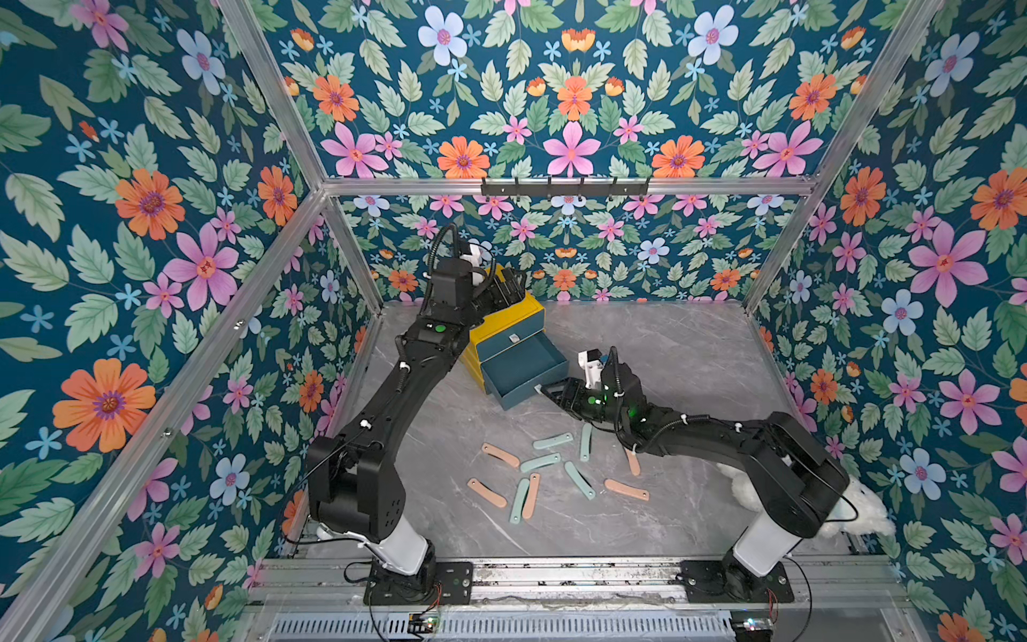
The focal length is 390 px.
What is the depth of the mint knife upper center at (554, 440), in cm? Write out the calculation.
Edges: (534, 445), (573, 436)
Physical size ≈ 9.6 cm
Size in the image = √((573 - 534)² + (445 - 436)²) = 40 px
Depth = focal length · physical size / size in the image = 390 · 9.6 / 40 = 93.6 cm
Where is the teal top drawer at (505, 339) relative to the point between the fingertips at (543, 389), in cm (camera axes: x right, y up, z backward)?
-8.7, 11.0, -2.5
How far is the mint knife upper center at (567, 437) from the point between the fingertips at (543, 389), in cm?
16.1
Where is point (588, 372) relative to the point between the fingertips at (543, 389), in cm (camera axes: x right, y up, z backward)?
9.3, 4.2, 4.7
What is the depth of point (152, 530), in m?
0.566
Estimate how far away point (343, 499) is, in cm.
46.4
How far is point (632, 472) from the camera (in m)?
0.885
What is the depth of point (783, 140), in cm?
88.5
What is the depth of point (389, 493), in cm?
46.6
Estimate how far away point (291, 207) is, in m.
0.866
